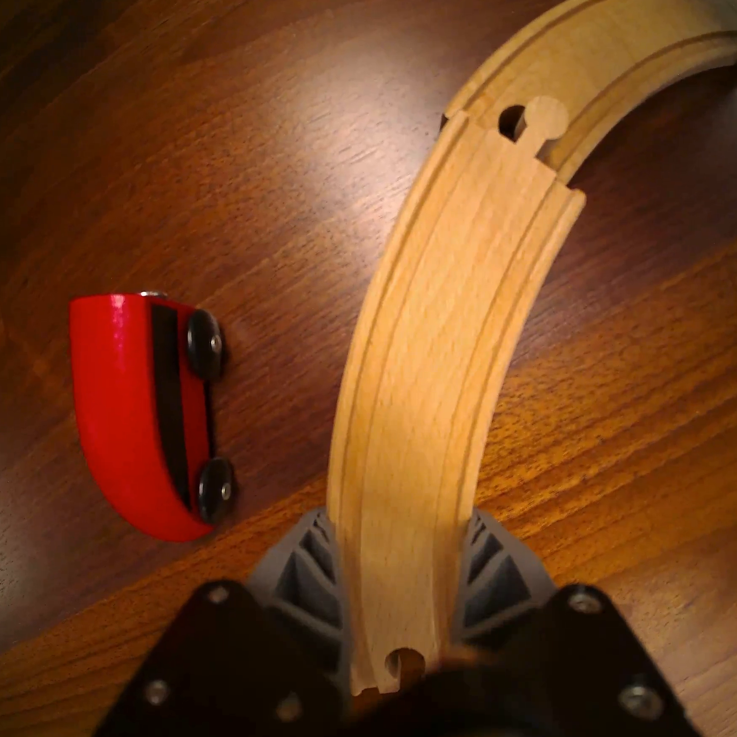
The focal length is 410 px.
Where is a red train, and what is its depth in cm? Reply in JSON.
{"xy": [127, 415], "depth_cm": 8.8}
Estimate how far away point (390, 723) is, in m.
0.052
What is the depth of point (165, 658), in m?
0.061
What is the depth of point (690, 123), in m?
0.116
